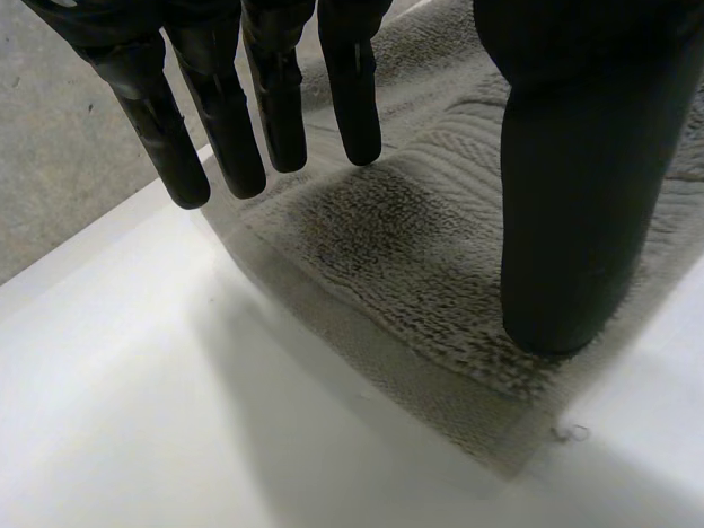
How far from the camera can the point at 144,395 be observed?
0.224 metres

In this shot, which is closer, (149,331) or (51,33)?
(149,331)

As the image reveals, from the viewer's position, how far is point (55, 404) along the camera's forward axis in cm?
24.4

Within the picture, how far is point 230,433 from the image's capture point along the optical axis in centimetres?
18.9

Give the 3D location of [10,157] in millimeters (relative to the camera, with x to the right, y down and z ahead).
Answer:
(-358, -112, 463)

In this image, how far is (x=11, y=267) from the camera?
1.608 ft

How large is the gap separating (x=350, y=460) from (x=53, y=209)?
49.1 cm

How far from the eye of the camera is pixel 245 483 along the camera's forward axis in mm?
169

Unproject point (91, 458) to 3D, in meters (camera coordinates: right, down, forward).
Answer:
(-0.121, 0.091, 0.204)

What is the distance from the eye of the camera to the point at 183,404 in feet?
0.692

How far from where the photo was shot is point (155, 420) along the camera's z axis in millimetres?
209

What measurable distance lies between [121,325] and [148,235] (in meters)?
0.122

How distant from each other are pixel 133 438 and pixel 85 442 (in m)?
0.030

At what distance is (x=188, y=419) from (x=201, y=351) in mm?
40

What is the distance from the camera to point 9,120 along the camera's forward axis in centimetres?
45.4

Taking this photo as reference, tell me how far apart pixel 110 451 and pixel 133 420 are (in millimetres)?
16

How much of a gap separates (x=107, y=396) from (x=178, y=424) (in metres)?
0.059

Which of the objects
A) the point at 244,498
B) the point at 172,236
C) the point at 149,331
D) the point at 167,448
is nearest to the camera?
the point at 244,498

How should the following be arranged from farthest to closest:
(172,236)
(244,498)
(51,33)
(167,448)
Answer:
(51,33), (172,236), (167,448), (244,498)

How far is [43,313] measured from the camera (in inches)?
13.48

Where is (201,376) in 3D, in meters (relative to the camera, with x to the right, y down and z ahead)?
(-0.075, 0.056, 0.220)

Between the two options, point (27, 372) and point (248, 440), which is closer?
point (248, 440)
